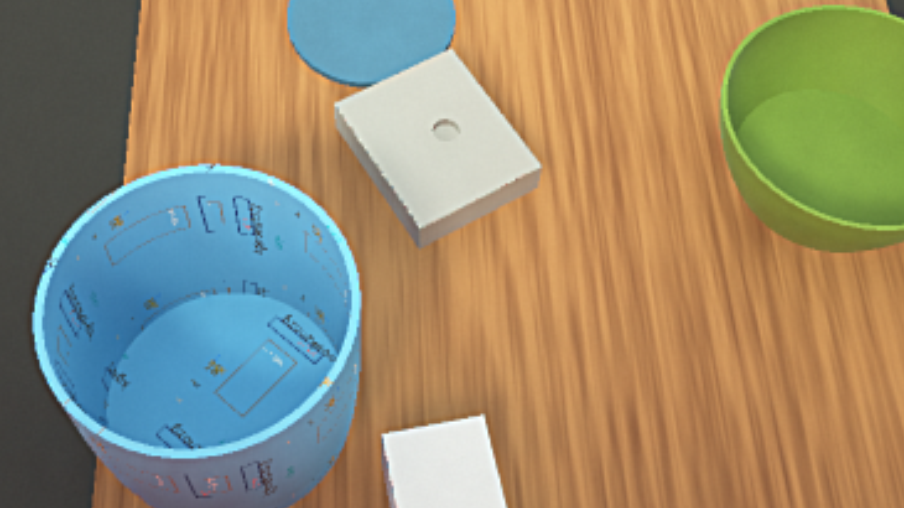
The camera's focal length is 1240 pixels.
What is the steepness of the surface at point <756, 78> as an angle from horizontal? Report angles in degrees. 70 deg
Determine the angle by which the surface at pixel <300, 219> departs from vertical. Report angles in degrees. 1 deg
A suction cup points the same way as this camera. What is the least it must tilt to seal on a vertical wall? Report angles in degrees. 61 deg
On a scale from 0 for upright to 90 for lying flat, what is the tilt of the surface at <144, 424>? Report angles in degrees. 90 deg
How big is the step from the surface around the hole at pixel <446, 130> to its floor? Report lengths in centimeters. 0.4cm
